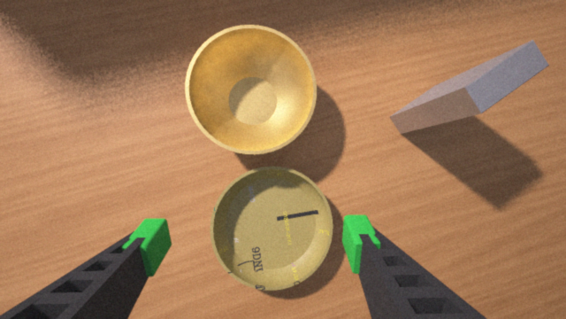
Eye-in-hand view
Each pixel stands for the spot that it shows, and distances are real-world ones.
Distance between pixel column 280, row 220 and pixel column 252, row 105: 0.146 meters
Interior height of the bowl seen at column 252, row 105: 0.049 meters
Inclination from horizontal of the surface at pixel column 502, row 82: 0 degrees
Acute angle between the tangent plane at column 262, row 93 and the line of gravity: 90 degrees
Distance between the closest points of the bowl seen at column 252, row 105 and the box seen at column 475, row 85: 0.109 meters
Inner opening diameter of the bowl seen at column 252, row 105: 0.131 meters
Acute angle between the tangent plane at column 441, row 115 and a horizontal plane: 90 degrees
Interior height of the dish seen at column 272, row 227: 0.025 meters
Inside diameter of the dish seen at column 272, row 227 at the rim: 0.133 meters
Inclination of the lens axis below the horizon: 84 degrees
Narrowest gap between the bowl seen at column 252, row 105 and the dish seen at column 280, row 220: 0.020 meters
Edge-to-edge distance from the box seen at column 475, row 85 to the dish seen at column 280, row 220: 0.134 meters
